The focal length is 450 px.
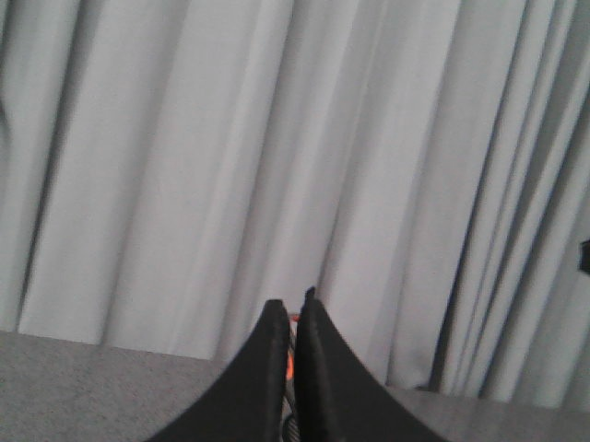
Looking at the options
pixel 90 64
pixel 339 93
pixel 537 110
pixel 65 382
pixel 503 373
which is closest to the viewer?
pixel 65 382

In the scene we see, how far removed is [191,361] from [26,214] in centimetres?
29.8

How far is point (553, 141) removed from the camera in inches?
29.93

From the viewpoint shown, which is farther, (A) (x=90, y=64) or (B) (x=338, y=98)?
(B) (x=338, y=98)

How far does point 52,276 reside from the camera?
60.3 cm

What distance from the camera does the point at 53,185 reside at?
0.59m

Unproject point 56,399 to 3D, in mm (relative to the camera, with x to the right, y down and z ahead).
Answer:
(-263, 216, 504)

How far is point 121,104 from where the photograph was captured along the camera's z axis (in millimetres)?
597

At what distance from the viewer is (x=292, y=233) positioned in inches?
26.13

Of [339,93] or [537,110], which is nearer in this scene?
[339,93]

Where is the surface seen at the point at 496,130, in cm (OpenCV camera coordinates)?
(32.5, -11.7, 74.0)

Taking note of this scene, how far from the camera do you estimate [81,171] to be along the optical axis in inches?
23.29

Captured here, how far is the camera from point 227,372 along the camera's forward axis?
0.08 metres

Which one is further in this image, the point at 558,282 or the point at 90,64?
the point at 558,282

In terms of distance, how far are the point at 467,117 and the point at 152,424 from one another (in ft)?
2.05

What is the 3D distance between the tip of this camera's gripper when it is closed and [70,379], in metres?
0.54

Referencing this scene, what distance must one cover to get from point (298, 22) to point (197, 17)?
141 mm

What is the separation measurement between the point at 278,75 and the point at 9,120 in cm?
35.3

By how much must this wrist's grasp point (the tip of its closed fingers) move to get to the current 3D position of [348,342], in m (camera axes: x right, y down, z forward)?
(0.083, 0.187, 0.603)

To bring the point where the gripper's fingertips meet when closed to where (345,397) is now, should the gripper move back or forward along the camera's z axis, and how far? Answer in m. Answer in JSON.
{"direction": "back", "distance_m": 0.044}

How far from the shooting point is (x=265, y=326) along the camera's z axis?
96 mm

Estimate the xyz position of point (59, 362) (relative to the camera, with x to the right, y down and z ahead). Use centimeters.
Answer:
(-29.5, 20.0, 57.4)

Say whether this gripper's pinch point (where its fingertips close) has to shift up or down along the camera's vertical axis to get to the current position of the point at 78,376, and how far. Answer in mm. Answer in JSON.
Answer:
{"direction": "down", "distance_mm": 178}

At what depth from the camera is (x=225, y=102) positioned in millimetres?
632

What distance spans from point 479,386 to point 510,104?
0.48m

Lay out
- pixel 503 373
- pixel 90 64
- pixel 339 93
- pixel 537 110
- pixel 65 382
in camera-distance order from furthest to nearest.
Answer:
1. pixel 503 373
2. pixel 537 110
3. pixel 339 93
4. pixel 90 64
5. pixel 65 382

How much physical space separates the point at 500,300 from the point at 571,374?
0.21 m
